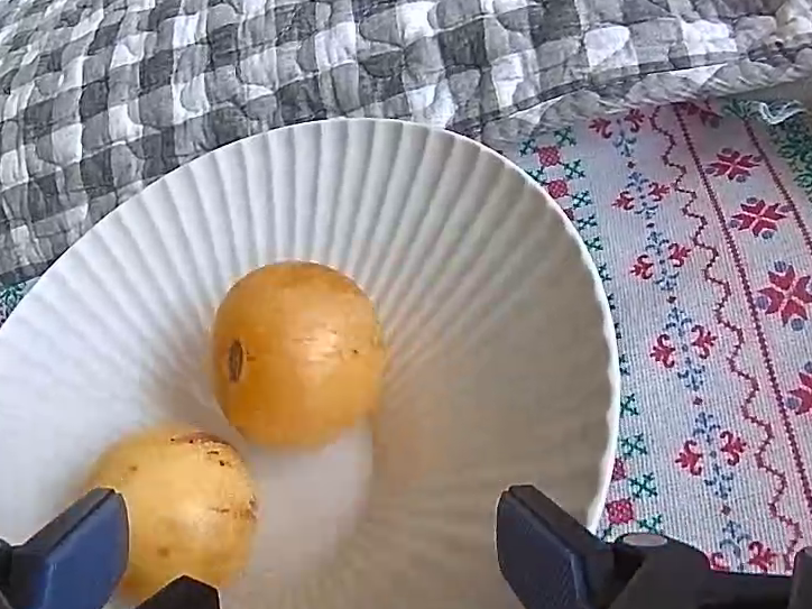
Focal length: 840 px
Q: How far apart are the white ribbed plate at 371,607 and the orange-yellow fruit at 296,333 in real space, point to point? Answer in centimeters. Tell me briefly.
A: The white ribbed plate at 371,607 and the orange-yellow fruit at 296,333 are 6.9 cm apart.
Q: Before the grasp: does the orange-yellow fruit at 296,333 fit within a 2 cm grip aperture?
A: No
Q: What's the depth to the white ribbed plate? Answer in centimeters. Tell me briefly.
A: The white ribbed plate appears at a camera distance of 19.0 cm.
